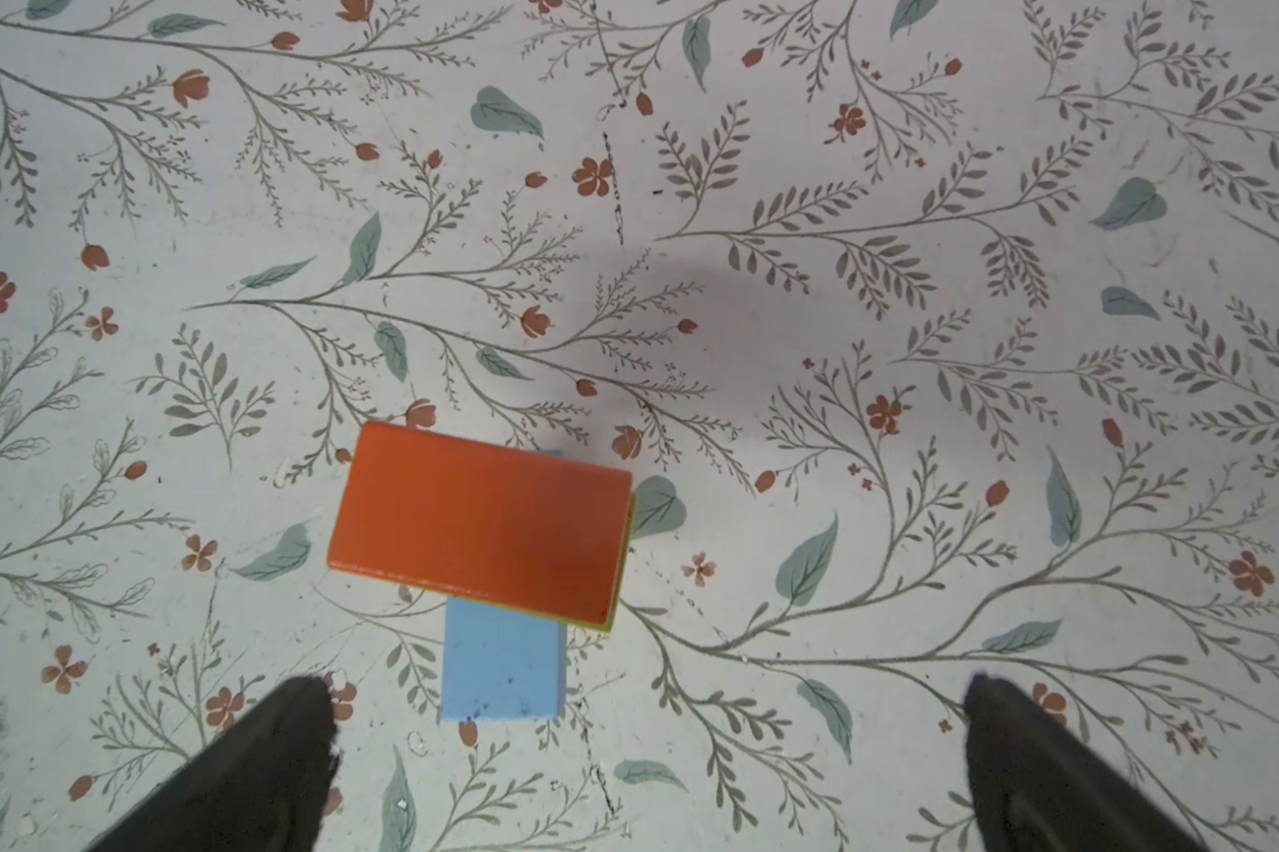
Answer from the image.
Operator: Can you estimate how long the orange block is? No need to be exact.
Robot: 0.06m
Operator: How far from the camera would you say the orange block is? No need to be exact.
Robot: 0.14m
